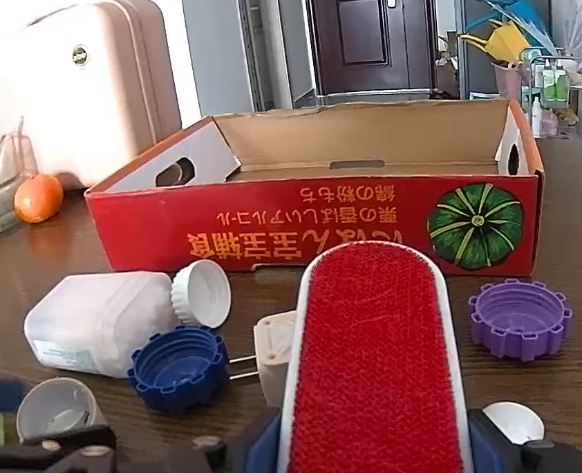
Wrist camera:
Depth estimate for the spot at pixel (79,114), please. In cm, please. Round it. I'd estimate 58cm.
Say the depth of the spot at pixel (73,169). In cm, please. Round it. It's about 62cm away.
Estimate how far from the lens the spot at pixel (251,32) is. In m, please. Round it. It's about 3.60m away.
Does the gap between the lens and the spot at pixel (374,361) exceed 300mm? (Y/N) N
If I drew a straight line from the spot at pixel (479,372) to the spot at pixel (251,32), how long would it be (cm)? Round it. About 374cm apart.
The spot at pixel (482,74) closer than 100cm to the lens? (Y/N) N
